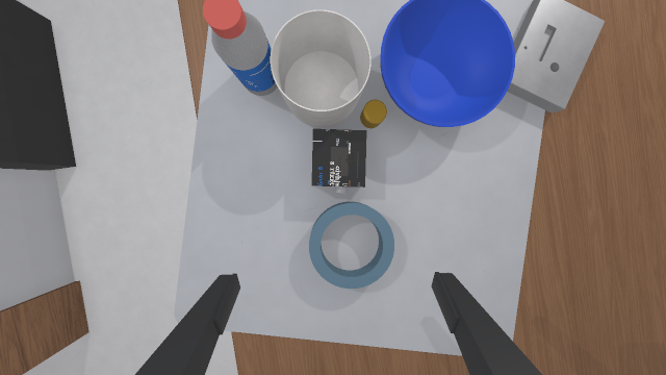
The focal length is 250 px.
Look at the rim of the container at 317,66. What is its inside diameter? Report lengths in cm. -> about 9.6 centimeters
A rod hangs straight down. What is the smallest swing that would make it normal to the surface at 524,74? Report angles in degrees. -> about 0°
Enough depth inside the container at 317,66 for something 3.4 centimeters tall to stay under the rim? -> yes
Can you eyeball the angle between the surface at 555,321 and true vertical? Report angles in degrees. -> about 90°
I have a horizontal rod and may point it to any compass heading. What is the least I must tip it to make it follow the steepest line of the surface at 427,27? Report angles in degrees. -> about 41°
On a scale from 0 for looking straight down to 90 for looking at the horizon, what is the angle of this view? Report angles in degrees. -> about 2°
